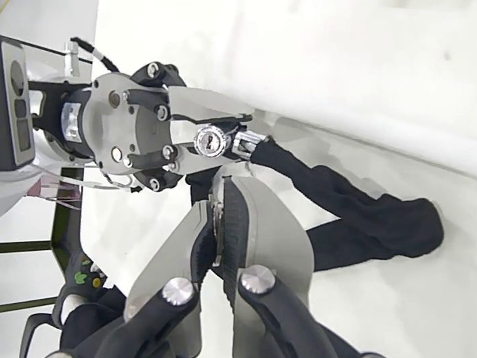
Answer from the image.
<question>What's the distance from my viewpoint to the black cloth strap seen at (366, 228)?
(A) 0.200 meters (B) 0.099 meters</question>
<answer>A</answer>
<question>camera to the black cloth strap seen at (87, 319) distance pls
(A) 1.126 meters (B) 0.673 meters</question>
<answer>B</answer>
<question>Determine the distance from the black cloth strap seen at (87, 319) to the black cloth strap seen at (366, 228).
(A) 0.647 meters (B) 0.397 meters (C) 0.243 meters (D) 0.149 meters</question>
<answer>A</answer>
